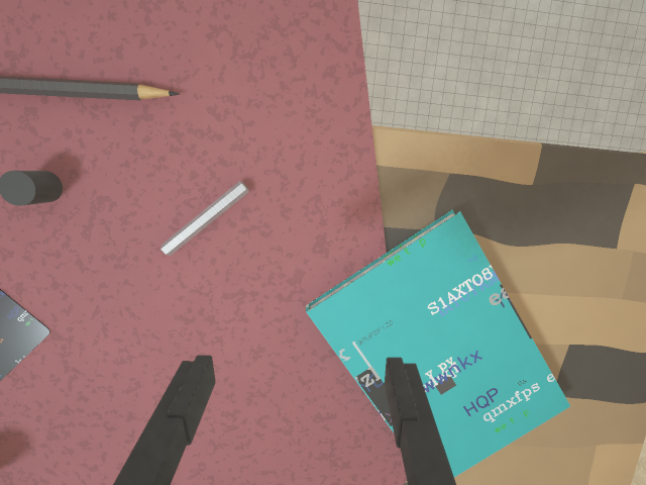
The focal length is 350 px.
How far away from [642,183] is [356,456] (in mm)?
281

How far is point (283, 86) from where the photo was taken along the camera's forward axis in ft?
0.698

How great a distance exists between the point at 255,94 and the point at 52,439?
272mm

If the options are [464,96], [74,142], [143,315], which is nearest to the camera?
[74,142]

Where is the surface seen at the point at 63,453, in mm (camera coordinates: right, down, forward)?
(-183, 148, 250)

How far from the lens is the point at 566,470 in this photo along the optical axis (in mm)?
287

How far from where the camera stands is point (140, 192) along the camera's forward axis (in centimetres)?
21.9

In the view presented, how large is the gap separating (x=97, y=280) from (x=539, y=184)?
0.298 m

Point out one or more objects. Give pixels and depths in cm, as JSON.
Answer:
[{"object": "book", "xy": [447, 337], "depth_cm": 24.0}, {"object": "pencil", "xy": [80, 88], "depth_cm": 19.7}, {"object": "cap", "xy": [29, 187], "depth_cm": 19.2}]

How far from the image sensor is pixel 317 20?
20.7 cm

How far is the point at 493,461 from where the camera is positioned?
280 millimetres

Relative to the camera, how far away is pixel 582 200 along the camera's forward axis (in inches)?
9.56

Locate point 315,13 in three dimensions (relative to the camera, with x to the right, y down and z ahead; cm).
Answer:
(-0.4, -13.3, 20.6)

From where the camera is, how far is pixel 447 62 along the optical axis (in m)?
1.040

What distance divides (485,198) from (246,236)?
0.160 meters

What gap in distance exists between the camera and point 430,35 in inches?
40.25

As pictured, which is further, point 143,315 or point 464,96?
point 464,96

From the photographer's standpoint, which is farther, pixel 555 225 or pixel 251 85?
pixel 555 225
